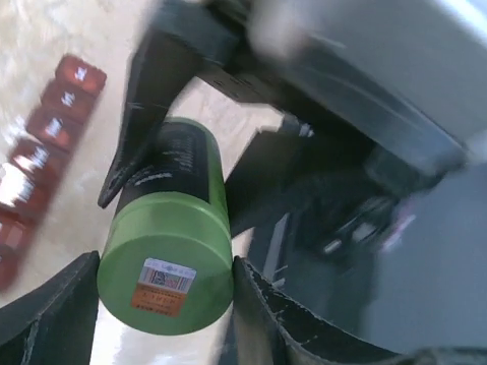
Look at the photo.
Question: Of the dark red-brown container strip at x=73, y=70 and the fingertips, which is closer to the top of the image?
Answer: The dark red-brown container strip at x=73, y=70 is closer to the top edge than the fingertips.

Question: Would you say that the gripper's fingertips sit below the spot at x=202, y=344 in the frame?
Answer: No.

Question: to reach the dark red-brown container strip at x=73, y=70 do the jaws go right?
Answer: No

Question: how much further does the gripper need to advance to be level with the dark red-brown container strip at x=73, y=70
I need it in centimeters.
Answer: 21.8 centimeters more.

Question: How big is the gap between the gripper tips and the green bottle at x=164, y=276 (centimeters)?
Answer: It measures 1.1 centimeters.

